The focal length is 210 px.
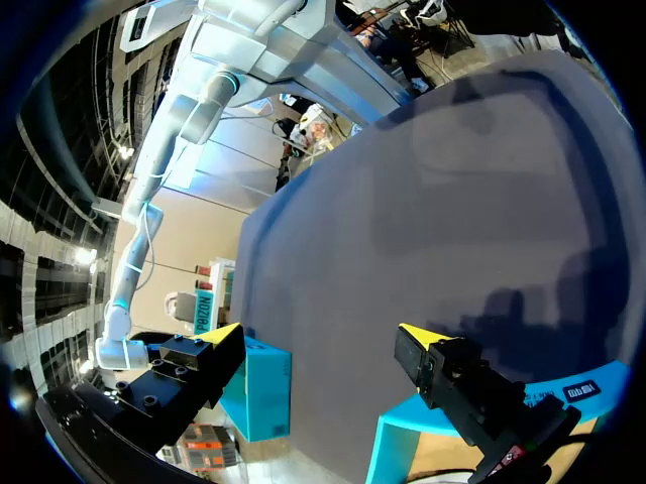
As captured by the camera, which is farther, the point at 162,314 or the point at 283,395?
the point at 162,314

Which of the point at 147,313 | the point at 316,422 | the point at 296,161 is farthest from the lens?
the point at 296,161

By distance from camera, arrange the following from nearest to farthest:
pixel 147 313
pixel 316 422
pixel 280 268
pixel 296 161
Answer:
pixel 316 422, pixel 280 268, pixel 147 313, pixel 296 161

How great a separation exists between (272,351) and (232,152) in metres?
2.568

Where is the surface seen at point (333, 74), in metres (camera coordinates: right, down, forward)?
(0.046, -0.637, 0.595)

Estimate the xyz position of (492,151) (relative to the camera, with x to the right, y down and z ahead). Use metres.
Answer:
(0.308, -0.172, 0.263)

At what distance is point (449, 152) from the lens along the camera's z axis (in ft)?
1.103

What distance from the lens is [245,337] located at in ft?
2.663

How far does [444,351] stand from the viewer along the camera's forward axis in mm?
64

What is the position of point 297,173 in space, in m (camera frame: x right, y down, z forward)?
(-0.305, -0.933, 2.605)

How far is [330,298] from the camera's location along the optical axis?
19.96 inches

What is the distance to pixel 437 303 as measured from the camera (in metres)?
0.306

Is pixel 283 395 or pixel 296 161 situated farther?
pixel 296 161

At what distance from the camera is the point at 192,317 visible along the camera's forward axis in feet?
5.297

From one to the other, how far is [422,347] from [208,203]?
247.5cm

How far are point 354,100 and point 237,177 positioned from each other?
81.36 inches

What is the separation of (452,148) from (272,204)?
2.569 feet

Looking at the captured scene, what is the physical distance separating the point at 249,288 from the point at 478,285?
2.896 feet

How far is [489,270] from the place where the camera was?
9.79 inches

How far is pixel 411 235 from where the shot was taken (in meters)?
0.378

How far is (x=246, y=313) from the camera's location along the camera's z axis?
89.6cm

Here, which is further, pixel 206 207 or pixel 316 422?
pixel 206 207

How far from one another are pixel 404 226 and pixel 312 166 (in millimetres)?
472
